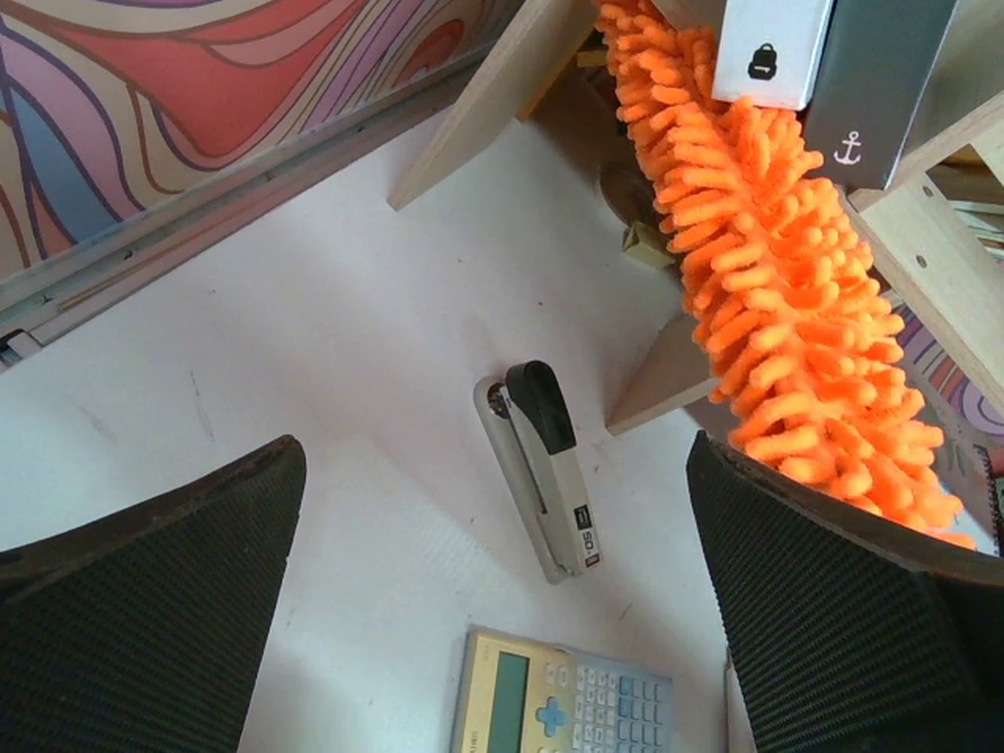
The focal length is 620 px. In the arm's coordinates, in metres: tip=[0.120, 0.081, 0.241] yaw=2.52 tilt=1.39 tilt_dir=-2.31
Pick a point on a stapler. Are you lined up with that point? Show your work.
Stapler: pixel (521, 407)
Going straight down, the gripper lands at: (258, 581)
Gap right in the picture ≈ 0.141 m
Gap up in the picture ≈ 0.119 m
Picture right, in the arm's axes = (cos(yaw), sin(yaw)) = (cos(2.52), sin(2.52)) = (-0.813, 0.582)
Picture up, in the arm's axes = (-sin(yaw), cos(yaw)) = (-0.582, -0.813)
Move = gap right × picture right + gap up × picture up = 0.141 × (-0.813, 0.582) + 0.119 × (-0.582, -0.813) = (-0.184, -0.015) m
New position = tip + move = (0.120, 0.081) + (-0.184, -0.015) = (-0.064, 0.066) m
Distance to move = √((-0.184)² + (-0.015)²) = 0.185 m
Lined up (within 0.02 m)? 0.185 ≥ 0.02, so no
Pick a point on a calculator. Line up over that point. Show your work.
Calculator: pixel (535, 697)
Going straight down, the gripper lands at: (258, 581)
Gap right in the picture ≈ 0.168 m
Gap up in the picture ≈ -0.056 m
Picture right, in the arm's axes = (cos(yaw), sin(yaw)) = (cos(2.52), sin(2.52)) = (-0.813, 0.582)
Picture up, in the arm's axes = (-sin(yaw), cos(yaw)) = (-0.582, -0.813)
Move = gap right × picture right + gap up × picture up = 0.168 × (-0.813, 0.582) + (-0.056) × (-0.582, -0.813) = (-0.104, 0.143) m
New position = tip + move = (0.120, 0.081) + (-0.104, 0.143) = (0.016, 0.224) m
Distance to move = √((-0.104)² + 0.143²) = 0.177 m
Lined up before the move (within 0.02 m)? 0.177 ≥ 0.02, so no
